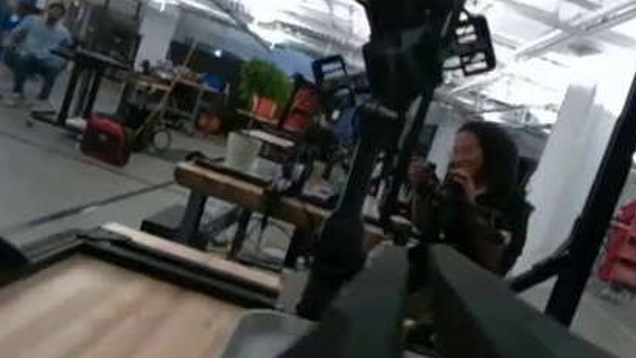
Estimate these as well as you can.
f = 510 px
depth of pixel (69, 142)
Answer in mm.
5398
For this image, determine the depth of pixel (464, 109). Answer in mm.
5165
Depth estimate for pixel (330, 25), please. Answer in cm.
542.0
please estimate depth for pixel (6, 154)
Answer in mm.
4346
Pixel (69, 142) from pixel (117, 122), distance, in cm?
57.9
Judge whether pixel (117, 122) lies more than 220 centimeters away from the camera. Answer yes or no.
Yes.
